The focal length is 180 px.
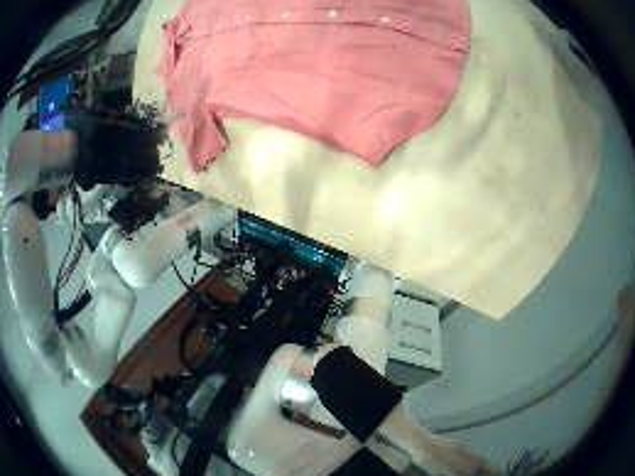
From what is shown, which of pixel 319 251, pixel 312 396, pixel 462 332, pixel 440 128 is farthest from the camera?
pixel 462 332

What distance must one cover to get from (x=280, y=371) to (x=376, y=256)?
0.853ft

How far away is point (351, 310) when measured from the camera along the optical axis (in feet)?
0.971

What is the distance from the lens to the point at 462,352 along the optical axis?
0.794 meters

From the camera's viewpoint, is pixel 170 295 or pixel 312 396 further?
pixel 170 295

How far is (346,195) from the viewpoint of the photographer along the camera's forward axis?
0.312 meters

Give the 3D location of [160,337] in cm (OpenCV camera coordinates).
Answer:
(-125.1, 79.0, 104.8)

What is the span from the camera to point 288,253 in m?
0.502

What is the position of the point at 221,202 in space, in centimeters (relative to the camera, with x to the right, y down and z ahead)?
(-25.6, -9.8, 45.7)

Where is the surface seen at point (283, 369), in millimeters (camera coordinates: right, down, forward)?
(-45, 176, 211)

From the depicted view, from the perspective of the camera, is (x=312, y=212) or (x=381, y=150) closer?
(x=381, y=150)

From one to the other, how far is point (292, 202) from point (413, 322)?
1.169 meters

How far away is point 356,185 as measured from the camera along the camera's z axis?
0.298 m

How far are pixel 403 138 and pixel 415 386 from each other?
1437mm

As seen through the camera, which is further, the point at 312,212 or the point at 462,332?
the point at 462,332

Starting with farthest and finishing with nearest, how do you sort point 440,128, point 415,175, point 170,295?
point 170,295
point 415,175
point 440,128

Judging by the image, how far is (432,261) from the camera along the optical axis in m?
0.311

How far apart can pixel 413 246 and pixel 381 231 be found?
2.55 inches

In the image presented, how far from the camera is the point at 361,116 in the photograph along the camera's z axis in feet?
0.779

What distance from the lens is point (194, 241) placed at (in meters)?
0.391

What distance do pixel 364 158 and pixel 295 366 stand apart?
0.308 metres

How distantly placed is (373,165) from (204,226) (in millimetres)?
398

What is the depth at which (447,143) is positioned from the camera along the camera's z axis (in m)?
0.214
